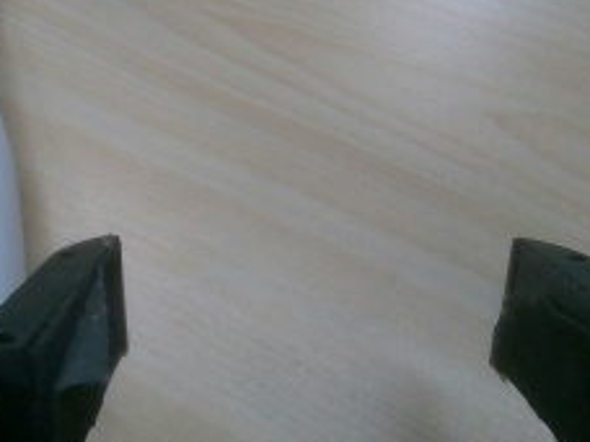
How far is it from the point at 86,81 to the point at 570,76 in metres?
0.161

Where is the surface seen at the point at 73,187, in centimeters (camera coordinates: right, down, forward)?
(-6.6, -1.0, 16.5)

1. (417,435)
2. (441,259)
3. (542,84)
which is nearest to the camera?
(417,435)

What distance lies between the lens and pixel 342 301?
157mm

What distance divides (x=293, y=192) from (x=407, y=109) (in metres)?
0.049

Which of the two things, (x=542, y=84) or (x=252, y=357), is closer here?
(x=252, y=357)

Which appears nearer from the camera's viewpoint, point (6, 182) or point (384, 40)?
point (6, 182)

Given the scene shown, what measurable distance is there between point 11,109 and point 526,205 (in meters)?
0.163

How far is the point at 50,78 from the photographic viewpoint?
0.180 meters

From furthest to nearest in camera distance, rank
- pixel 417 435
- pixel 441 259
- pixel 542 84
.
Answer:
pixel 542 84
pixel 441 259
pixel 417 435

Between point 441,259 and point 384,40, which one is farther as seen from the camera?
point 384,40

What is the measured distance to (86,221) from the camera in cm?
16.1

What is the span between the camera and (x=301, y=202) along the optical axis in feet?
0.548

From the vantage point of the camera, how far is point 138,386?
0.144m

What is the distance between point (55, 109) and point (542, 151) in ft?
0.507

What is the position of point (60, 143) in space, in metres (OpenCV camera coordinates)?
(-0.073, -0.024, 0.170)

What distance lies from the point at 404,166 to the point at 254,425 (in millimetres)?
88

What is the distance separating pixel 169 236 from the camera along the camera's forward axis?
0.160m

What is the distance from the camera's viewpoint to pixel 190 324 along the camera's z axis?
0.151 metres

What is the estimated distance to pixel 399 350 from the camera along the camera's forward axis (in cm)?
15.2

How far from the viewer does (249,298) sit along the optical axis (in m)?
0.154

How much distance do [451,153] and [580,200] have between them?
0.133 feet

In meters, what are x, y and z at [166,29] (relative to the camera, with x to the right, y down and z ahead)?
(-0.044, -0.066, 0.192)
